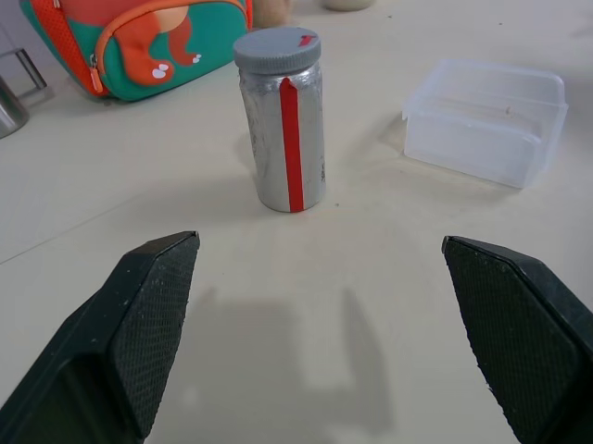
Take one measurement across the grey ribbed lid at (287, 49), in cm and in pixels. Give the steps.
Actual span ≈ 4.3 cm
Endpoints: (235, 56), (319, 45)
Span in the image = sqrt((319 - 235)^2 + (56 - 45)^2) = 85 px
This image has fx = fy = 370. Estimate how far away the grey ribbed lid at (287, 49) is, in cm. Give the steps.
Distance from the camera = focal length * actual span / span in the image = 370 * 4.3 / 85 = 18.7 cm
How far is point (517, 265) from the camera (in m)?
0.075
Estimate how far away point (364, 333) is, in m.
0.182
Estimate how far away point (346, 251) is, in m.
0.221
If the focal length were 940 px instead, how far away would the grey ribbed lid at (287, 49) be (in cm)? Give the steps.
Distance from the camera = focal length * actual span / span in the image = 940 * 4.3 / 85 = 47.6 cm
